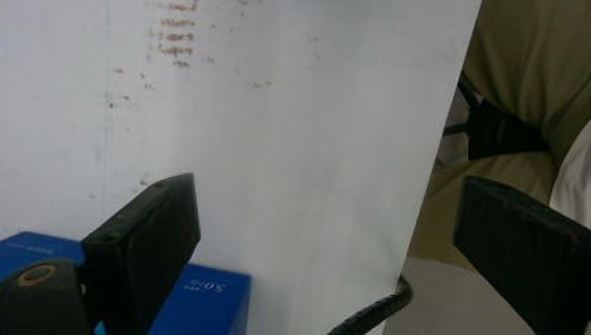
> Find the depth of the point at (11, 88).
28.0 centimetres
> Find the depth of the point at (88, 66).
26.9 centimetres
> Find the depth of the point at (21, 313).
5.3 centimetres
